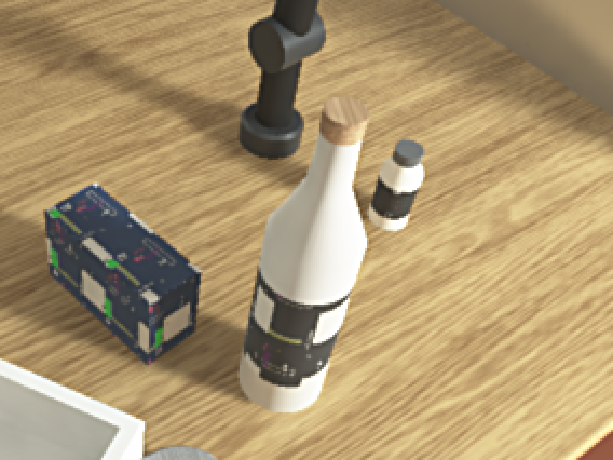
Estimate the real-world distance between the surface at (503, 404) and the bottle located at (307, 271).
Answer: ~284 millimeters
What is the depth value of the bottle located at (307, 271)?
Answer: ~616 millimeters
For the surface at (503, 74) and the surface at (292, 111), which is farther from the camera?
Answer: The surface at (503, 74)
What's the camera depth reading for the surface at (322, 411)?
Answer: ~754 millimeters
